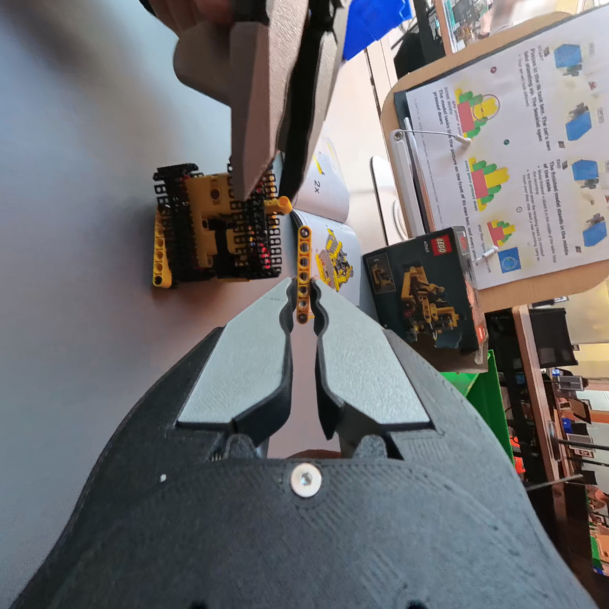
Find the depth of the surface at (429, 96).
13.2 inches

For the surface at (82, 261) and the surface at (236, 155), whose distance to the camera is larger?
The surface at (82, 261)

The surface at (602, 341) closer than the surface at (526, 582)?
No

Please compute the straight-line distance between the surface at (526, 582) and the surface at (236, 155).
6.0 inches

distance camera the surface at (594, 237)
12.9 inches

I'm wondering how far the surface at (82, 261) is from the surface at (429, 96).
16.8 inches

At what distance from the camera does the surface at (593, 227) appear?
12.8 inches

